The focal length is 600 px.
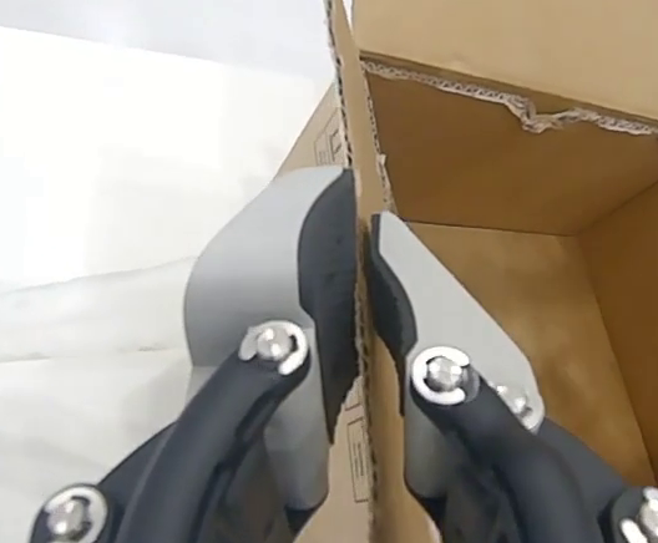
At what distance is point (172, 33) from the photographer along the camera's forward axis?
49.43 inches

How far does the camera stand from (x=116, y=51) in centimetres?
43.3

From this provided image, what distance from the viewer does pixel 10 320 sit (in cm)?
33.8

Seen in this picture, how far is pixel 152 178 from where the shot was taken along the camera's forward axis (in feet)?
1.329

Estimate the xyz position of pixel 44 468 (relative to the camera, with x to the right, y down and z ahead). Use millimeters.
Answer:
(-146, 101, 318)

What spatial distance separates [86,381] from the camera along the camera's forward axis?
341mm

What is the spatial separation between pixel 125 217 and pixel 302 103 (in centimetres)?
17.7

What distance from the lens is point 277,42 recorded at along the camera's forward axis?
1368 millimetres

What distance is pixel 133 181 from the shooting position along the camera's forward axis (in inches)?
15.70

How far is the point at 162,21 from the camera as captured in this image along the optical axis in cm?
125.9

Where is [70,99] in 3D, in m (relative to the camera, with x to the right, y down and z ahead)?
(-0.178, -0.118, 0.404)

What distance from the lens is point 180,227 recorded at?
1.310 ft

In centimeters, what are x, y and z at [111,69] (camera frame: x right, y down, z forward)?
(-15.8, -14.8, 42.6)
